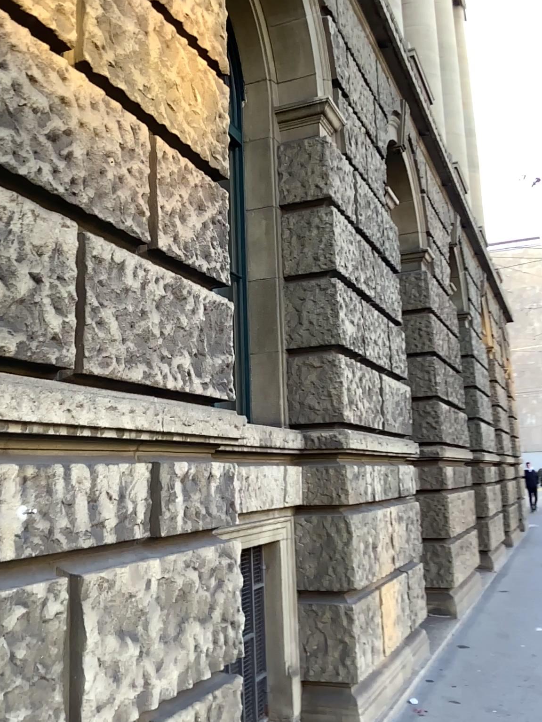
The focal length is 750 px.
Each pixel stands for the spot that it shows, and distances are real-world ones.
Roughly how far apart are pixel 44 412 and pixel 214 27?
2210mm

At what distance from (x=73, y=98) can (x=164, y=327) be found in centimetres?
85

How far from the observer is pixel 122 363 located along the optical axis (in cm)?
242

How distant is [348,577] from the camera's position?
504 centimetres

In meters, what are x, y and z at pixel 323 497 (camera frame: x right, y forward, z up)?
(0.34, 4.86, -0.87)

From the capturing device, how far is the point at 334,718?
455cm

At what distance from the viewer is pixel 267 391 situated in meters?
4.94

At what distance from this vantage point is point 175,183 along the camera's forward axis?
9.49 ft

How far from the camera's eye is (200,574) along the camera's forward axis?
2.78 m

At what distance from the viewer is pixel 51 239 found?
211 centimetres

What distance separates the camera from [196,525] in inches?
110

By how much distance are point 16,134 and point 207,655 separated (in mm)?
1918

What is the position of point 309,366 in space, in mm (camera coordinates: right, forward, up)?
(250, 4883, -35)

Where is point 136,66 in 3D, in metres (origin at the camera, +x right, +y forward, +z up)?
(-0.49, 2.66, 1.07)

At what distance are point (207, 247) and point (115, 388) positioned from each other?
1012 mm

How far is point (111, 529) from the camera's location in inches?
89.8

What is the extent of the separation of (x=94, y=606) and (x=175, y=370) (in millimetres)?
913
